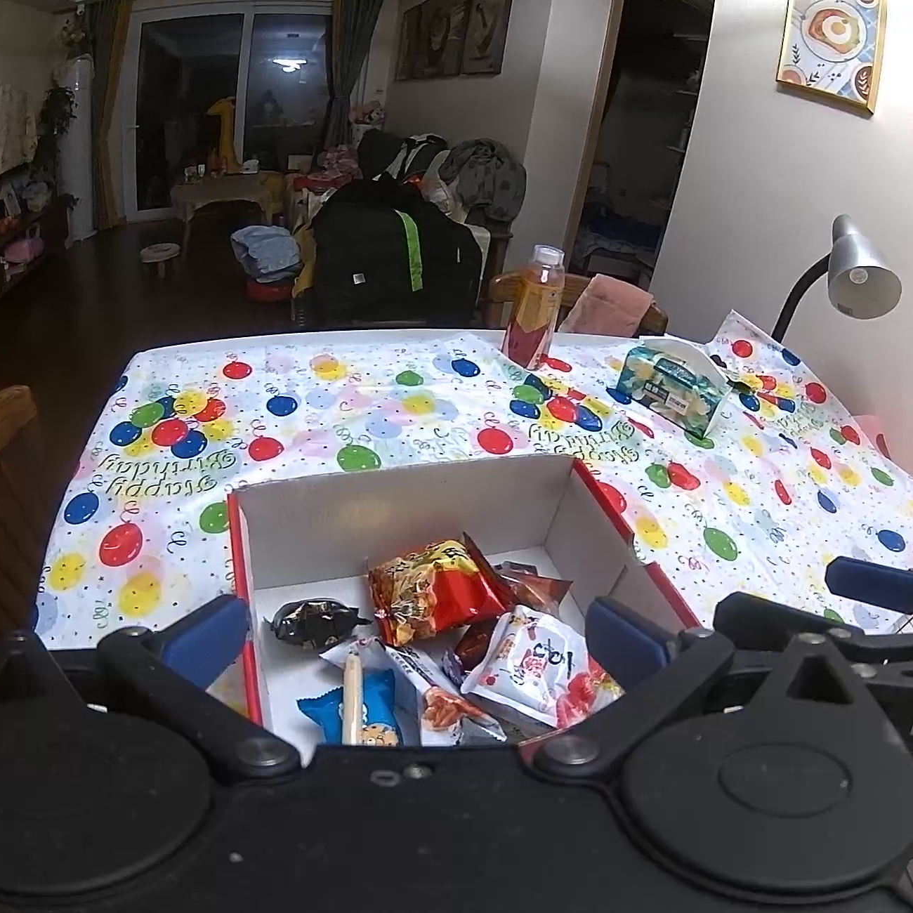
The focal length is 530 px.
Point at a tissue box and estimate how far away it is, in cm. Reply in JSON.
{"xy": [661, 381], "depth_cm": 69.9}
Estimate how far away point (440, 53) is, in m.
2.62
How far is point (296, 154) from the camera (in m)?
4.11
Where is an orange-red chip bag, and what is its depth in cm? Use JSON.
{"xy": [439, 588], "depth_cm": 36.7}
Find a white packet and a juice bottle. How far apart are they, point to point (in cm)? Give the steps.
White packet: at (536, 670), depth ≈ 31.1 cm
Juice bottle: at (529, 334), depth ≈ 73.6 cm
Difference across the image ≈ 34.2 cm
Depth difference = 73.6 − 31.1 = 42.5 cm
Distance = √(difference across the image² + depth difference²) = √(34.2² + 42.5²) = 54.6 cm
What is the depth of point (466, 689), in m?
0.32
